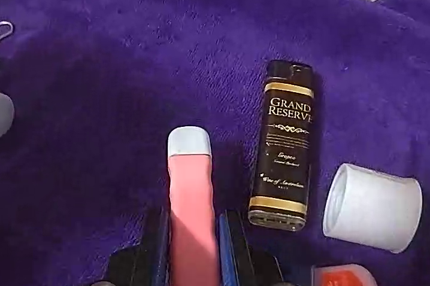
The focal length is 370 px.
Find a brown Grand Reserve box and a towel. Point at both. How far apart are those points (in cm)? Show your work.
Brown Grand Reserve box: at (285, 148), depth ~ 14.8 cm
Towel: at (157, 19), depth ~ 20.0 cm
Difference in the image plane ~ 9.0 cm
Depth difference = 20.0 - 14.8 = 5.2 cm
Straight-line distance = sqrt(difference in the image plane**2 + depth difference**2) = sqrt(9.0**2 + 5.2**2) = 10.4 cm
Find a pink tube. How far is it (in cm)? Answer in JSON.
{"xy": [193, 228], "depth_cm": 11.5}
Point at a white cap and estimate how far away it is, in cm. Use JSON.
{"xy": [372, 208], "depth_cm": 11.5}
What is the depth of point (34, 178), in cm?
15.5
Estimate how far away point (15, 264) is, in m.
0.135
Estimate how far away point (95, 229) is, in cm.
14.3
